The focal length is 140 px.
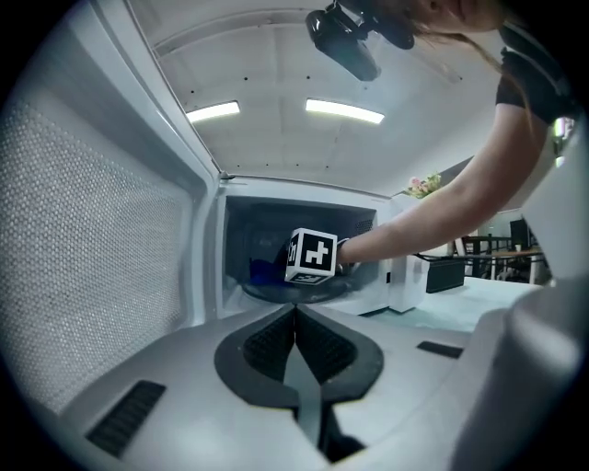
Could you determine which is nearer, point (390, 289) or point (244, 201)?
point (244, 201)

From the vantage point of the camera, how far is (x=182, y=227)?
11.7 centimetres

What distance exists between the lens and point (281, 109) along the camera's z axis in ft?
7.864

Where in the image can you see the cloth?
(261, 271)

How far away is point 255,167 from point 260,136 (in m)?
1.702

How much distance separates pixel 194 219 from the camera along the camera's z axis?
13.2cm

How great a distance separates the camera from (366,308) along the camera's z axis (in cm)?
24.3

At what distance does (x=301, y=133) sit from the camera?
10.427 ft

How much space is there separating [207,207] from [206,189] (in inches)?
0.81

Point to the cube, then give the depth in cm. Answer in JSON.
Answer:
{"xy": [311, 254], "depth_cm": 19.9}

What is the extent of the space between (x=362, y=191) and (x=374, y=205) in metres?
0.038

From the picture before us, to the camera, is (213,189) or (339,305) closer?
(213,189)

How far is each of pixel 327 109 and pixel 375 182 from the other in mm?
3134

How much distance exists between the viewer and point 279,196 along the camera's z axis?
8.27 inches

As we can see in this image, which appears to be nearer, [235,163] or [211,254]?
[211,254]

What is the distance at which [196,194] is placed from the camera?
0.426 feet

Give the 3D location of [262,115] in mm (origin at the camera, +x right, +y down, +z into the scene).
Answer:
(-730, -2765, 2552)

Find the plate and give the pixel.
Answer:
[294,289]

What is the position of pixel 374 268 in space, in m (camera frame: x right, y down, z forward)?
(0.160, 0.065, 0.254)

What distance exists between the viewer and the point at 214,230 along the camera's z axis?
177mm
